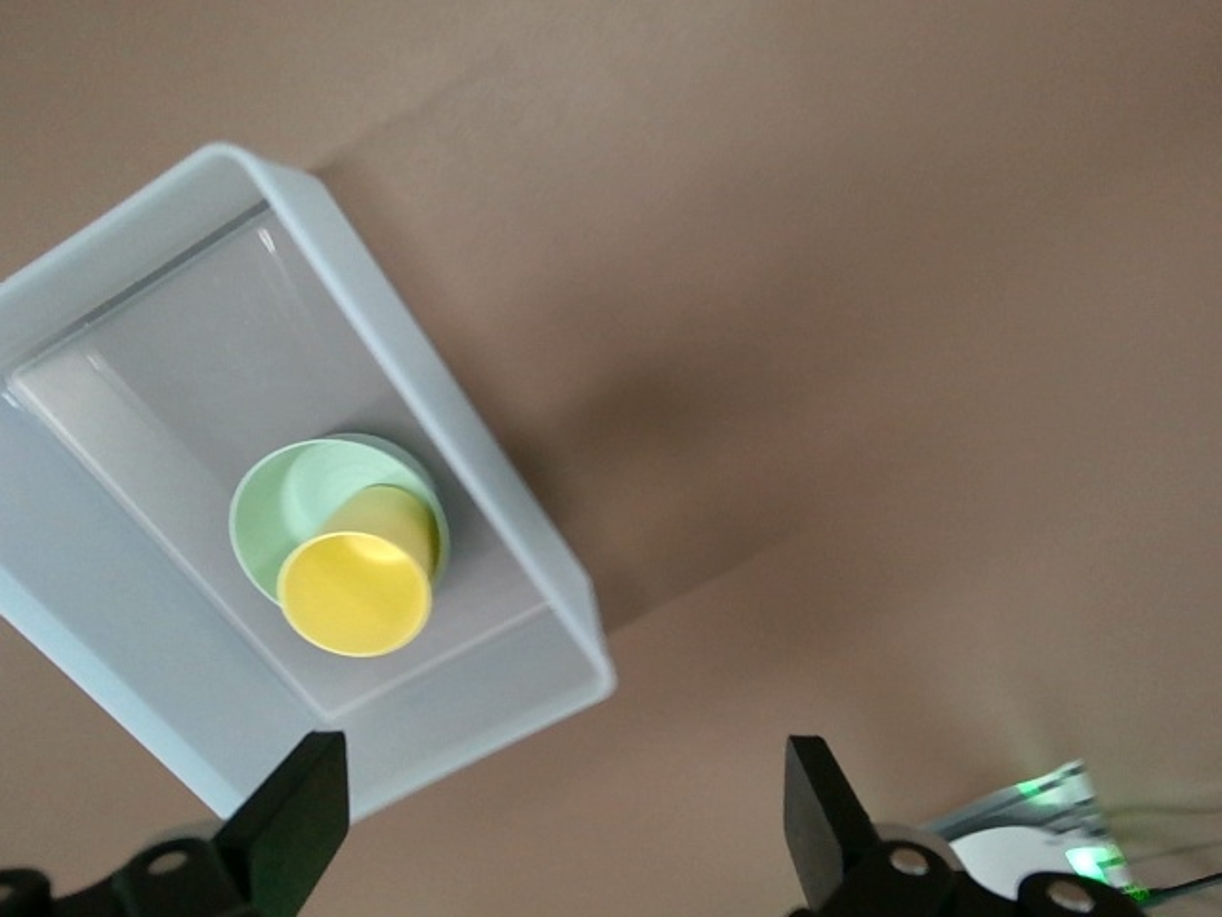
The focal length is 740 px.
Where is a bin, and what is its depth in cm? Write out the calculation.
Pixel: (487, 488)
Edge pixels: (58, 246), (422, 786)
Size in the image = √((422 - 58)² + (786 - 246)²) = 651 px
Real size ≈ 32.6 cm
Distance from the camera = focal length · real size / size in the image = 740 · 32.6 / 651 = 37.1 cm
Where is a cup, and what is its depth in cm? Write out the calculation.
Pixel: (354, 591)
Edge pixels: (305, 638), (435, 519)
Size in the image = √((435 - 305)² + (638 - 519)²) = 176 px
Real size ≈ 9.7 cm
Distance from the camera = focal length · real size / size in the image = 740 · 9.7 / 176 = 40.8 cm
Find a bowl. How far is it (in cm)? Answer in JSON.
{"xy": [283, 505], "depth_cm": 45.5}
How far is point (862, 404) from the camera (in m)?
0.458
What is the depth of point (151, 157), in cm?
38.3
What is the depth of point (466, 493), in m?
0.463
